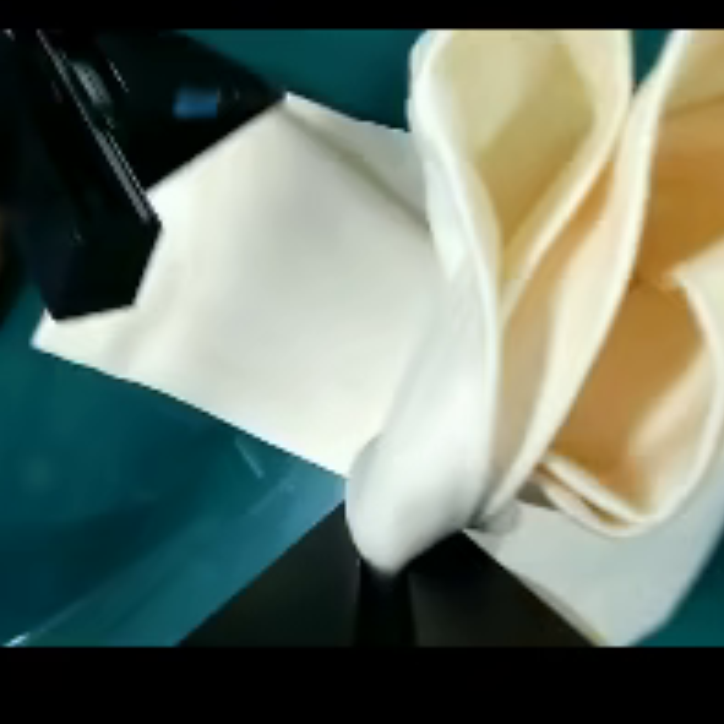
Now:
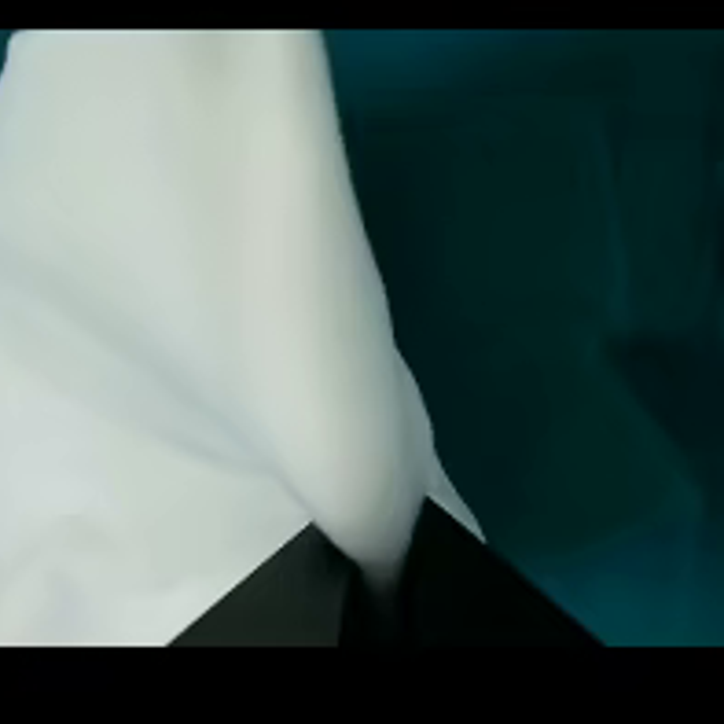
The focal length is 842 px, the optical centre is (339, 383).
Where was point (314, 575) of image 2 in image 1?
on the gripper
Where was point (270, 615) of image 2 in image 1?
on the gripper
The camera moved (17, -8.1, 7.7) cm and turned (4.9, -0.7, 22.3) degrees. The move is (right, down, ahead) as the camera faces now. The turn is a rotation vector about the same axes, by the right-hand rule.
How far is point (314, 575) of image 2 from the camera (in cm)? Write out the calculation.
Same point in image 1: it moves with the camera, so can't triangulate
Estimated depth: about 12.7 cm
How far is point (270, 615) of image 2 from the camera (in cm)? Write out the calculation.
Same point in image 1: it moves with the camera, so can't triangulate
Estimated depth: about 11.4 cm
